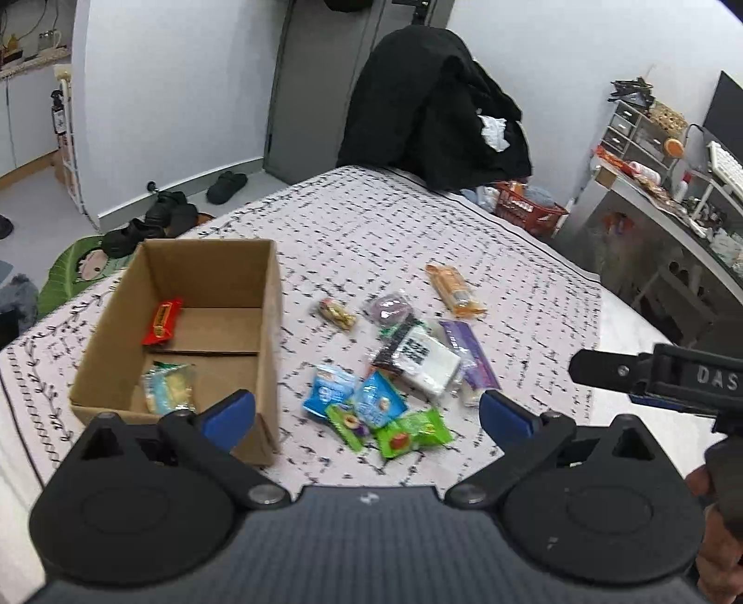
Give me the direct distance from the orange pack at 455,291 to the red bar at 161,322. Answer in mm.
As the crow flies, the orange pack at 455,291 to the red bar at 161,322 is 364 mm.
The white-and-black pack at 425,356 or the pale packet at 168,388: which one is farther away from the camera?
Of the pair the white-and-black pack at 425,356 and the pale packet at 168,388, the one farther out is the white-and-black pack.
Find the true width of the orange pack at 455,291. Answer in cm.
The true width of the orange pack at 455,291 is 4.1 cm.
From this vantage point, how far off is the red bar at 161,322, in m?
The estimated depth of the red bar at 161,322 from the camera is 0.324 m.
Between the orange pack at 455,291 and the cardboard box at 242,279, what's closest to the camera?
Comparing the orange pack at 455,291 with the cardboard box at 242,279, the nearer to the camera is the cardboard box.
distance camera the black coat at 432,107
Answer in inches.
The black coat at 432,107 is at a depth of 24.4 in.
